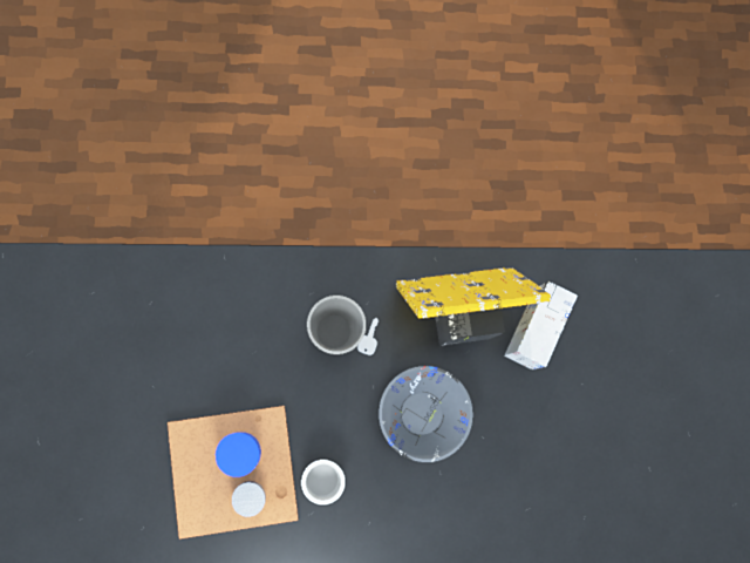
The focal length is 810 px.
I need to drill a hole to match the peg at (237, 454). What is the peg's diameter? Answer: 5.0 centimetres
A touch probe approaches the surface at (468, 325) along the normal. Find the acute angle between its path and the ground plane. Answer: 90 degrees
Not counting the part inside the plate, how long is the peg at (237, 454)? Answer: 5.7 centimetres
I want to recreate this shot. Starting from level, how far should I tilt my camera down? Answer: 79 degrees
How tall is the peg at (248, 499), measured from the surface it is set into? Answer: 2.9 centimetres
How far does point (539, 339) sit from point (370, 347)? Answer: 21.1 centimetres
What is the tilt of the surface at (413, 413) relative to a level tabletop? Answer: 0 degrees
